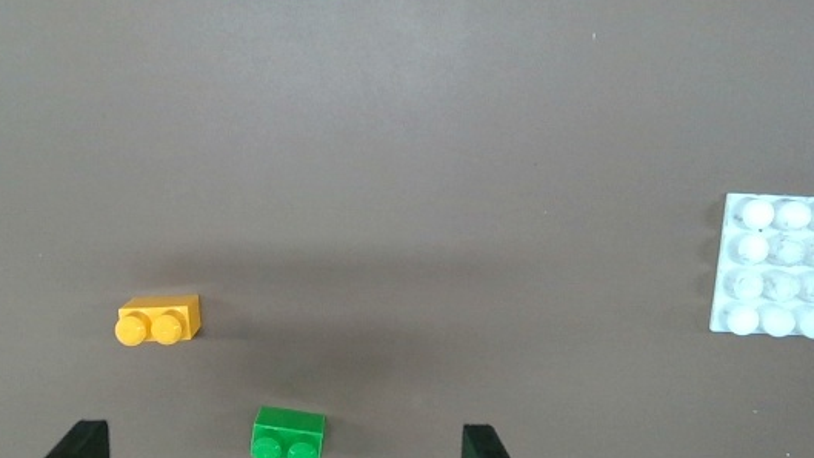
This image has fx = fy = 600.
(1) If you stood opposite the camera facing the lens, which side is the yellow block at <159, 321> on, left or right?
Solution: right
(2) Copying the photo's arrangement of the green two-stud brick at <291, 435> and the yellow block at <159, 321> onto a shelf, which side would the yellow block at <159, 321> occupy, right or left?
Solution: left
